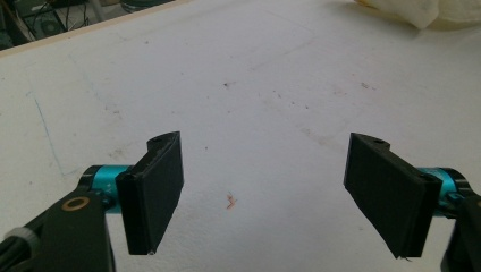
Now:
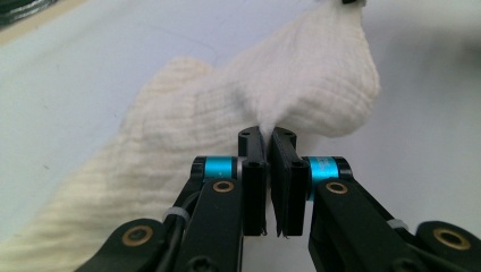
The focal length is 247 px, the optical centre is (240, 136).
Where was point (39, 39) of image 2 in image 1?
[191, 14]
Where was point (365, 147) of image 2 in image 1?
[421, 114]
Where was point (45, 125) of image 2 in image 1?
[190, 57]
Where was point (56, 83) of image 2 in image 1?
[199, 38]
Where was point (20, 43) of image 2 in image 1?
[180, 15]
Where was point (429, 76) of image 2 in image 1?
out of view
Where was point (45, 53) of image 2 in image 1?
[194, 22]
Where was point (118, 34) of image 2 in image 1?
[243, 18]
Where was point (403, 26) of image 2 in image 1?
out of view
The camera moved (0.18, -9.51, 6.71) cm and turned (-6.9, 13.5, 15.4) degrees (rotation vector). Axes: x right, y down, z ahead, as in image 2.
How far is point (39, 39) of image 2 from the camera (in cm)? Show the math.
Same point in image 1: (191, 14)
Lens distortion: small
Without the rotation = (191, 14) rotated by (6.9, -13.5, -15.4) degrees = (79, -11)
Parallax in y = -11 - 39 = -50 px
Pixels from centre = -11 - 136 = -147 px
Depth = (focal length · move down - pixels from centre · move ahead) / parallax = (247 · (-9.51) - (-147) · 6.71) / (-50) = (-2348.97 - (-986.37)) / (-50) = -1362.6 / (-50) = 27.3 cm
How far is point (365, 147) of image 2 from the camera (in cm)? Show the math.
Same point in image 1: (421, 114)
Lens distortion: small
Without the rotation = (421, 114) rotated by (6.9, -13.5, -15.4) degrees = (333, 53)
Parallax in y = 53 - 147 = -94 px
Pixels from centre = 53 - 136 = -83 px
Depth = (focal length · move down - pixels from centre · move ahead) / parallax = (247 · (-9.51) - (-83) · 6.71) / (-94) = (-2348.97 - (-556.93)) / (-94) = -1792.04 / (-94) = 19.1 cm
